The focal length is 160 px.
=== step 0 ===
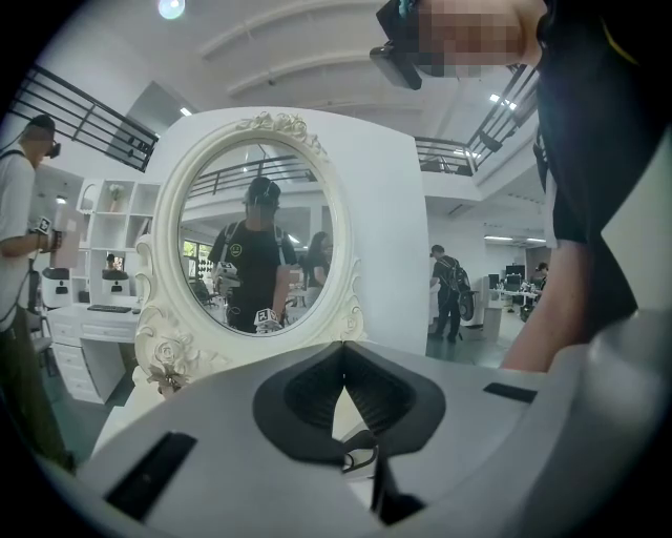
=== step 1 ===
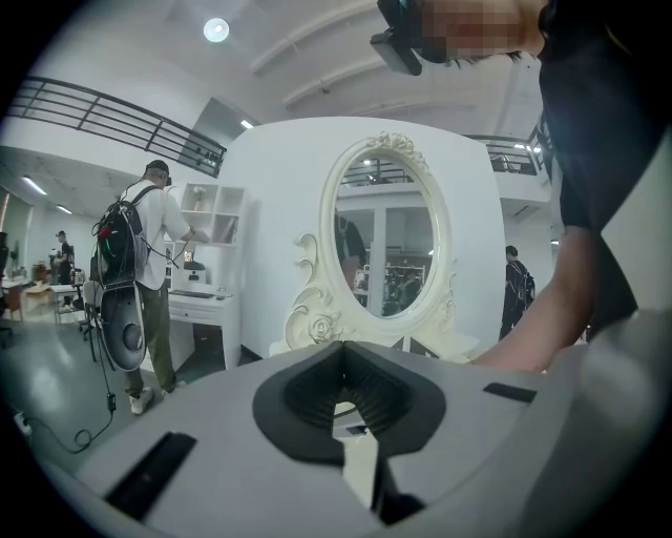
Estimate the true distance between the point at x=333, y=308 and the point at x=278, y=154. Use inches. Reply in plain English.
Looks like 85.9 inches.

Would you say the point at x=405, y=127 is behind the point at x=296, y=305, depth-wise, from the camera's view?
yes

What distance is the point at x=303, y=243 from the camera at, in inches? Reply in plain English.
Estimated at 14.8 inches.

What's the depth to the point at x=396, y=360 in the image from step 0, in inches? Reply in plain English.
About 2.9 inches from the camera.

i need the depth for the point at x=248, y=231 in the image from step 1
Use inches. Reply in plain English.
The depth is 69.8 inches.

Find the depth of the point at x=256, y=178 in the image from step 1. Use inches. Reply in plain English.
73.4 inches from the camera.

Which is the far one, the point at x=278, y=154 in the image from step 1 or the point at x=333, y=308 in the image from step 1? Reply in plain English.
It's the point at x=278, y=154 in the image from step 1.

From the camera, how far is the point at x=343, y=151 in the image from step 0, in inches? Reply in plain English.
About 34.0 inches.

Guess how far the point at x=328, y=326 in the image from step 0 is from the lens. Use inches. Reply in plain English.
Maybe 19.4 inches.

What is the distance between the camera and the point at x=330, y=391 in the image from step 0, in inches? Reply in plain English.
3.3 inches from the camera.

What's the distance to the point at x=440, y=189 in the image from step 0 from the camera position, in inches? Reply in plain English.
It's 90.7 inches away.

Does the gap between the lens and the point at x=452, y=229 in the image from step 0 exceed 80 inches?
yes

